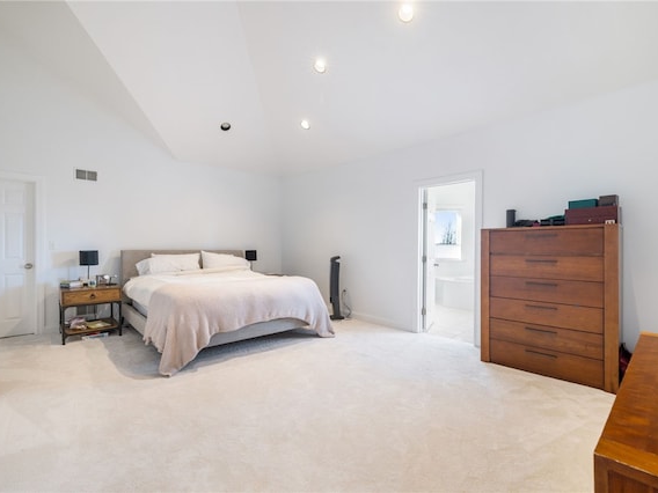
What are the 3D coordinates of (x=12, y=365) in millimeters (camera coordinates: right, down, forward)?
(-2973, 1114, 3070)

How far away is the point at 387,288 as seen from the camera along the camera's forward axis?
4732 millimetres

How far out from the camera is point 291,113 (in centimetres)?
466

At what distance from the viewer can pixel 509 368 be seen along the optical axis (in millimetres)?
3134

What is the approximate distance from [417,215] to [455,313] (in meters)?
2.33

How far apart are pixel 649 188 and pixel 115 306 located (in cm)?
613

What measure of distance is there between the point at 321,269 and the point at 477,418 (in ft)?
12.5

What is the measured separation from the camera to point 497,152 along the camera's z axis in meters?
3.62

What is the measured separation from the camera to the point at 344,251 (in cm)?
537

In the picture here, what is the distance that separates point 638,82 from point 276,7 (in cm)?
321

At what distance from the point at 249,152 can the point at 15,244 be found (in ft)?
11.1

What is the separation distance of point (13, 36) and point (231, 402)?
16.4ft

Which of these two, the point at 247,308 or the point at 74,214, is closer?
the point at 247,308

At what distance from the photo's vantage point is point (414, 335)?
4278mm

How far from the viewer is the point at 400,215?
4.54 meters

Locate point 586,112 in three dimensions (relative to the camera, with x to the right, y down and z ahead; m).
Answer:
(2.28, -1.18, 3.04)

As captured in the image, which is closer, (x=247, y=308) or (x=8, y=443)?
(x=8, y=443)

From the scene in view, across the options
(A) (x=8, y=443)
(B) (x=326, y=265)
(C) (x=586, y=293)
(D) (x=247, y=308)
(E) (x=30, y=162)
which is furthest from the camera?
(B) (x=326, y=265)

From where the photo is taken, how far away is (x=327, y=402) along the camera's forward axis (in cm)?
244

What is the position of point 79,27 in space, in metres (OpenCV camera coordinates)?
(-2.52, -2.21, 3.32)

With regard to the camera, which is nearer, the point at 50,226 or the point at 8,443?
the point at 8,443

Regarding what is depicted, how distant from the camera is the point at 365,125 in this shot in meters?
4.32

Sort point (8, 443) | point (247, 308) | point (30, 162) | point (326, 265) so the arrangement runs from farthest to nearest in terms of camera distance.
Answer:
point (326, 265) → point (30, 162) → point (247, 308) → point (8, 443)
